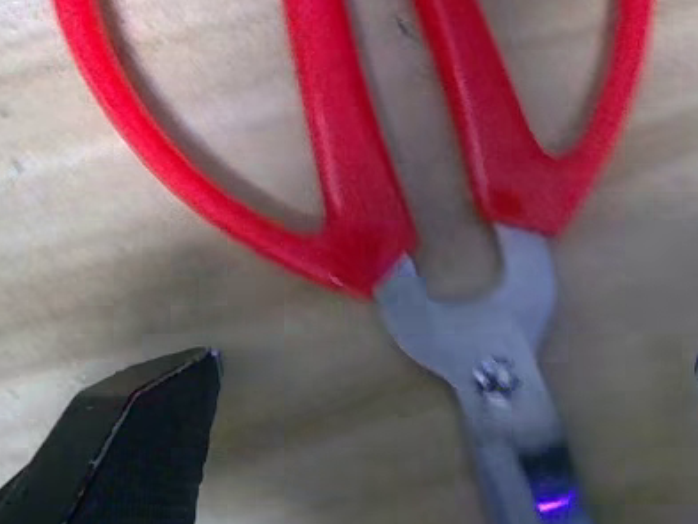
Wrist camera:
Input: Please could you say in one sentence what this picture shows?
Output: It shows a close view of red-handled scissors on a light wood-grained surface, with a dark gripper finger at the lower left.
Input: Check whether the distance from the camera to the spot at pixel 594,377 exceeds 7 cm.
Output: Yes
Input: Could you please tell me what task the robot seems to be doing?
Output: Possibly reaching to pick something up
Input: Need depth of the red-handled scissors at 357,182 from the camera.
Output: The camera is 10.3 cm from the red-handled scissors at 357,182.
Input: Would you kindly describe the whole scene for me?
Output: A pair of scissors with red handles and metal blades lies on a pale, wood-grained surface. A dark, angular gripper finger reaches in from the lower left. The picture is a little blurry, and a small purple-blue glow shows on the blades near the bottom edge.
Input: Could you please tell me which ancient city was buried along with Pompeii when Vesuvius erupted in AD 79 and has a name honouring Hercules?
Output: Herculaneum
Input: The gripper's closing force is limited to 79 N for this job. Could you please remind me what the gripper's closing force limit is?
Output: 79 N
